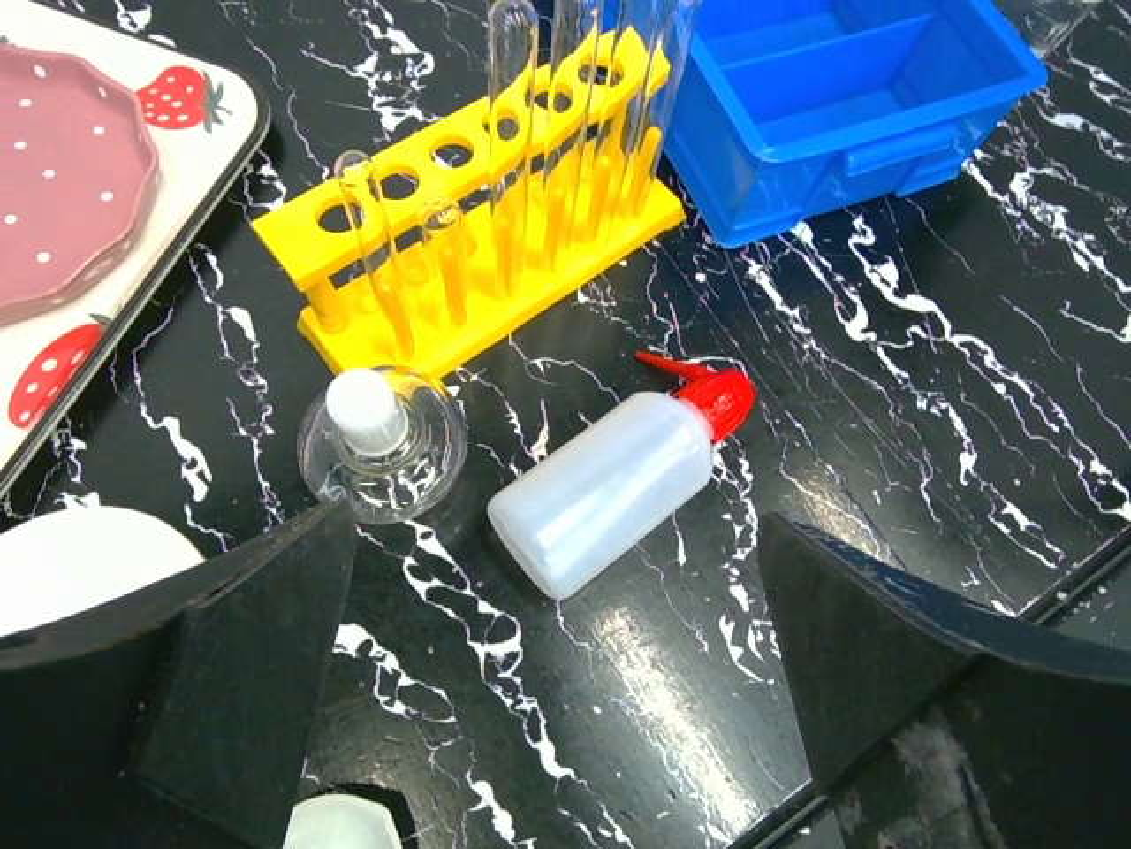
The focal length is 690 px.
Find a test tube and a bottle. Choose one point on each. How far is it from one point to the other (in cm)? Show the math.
Test tube: at (508, 53), depth ≈ 24.6 cm
Bottle: at (630, 469), depth ≈ 32.1 cm
Offset in the image plane ≈ 16.1 cm
Depth offset = 32.1 - 24.6 = 7.5 cm
Straight-line distance = √(offset in the image plane² + depth offset²) = √(16.1² + 7.5²) = 17.8 cm
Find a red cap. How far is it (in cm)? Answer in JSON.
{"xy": [725, 397], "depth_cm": 35.0}
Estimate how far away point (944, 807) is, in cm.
7.8
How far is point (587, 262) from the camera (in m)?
0.408
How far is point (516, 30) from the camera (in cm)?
23.8
